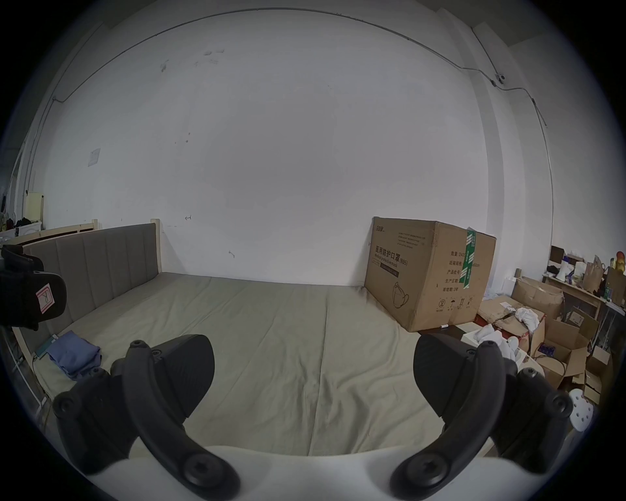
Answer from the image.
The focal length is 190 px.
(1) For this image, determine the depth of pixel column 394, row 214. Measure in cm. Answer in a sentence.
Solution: In camera coordinates, pixel column 394, row 214 has a depth of 120.1 cm.
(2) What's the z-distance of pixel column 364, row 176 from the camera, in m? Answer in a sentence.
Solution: The distance from the camera to pixel column 364, row 176 is 1.141 m.
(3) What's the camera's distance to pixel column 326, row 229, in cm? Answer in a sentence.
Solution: From the lens, pixel column 326, row 229 is about 118.3 cm away.
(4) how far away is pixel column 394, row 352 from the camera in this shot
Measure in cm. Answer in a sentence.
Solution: Pixel column 394, row 352 lies at roughly 56.5 cm from the camera.
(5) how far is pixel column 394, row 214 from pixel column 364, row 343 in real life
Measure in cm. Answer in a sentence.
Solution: The Euclidean distance from pixel column 364, row 343 to pixel column 394, row 214 measures 92.1 cm.
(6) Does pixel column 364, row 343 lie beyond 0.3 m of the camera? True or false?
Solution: True
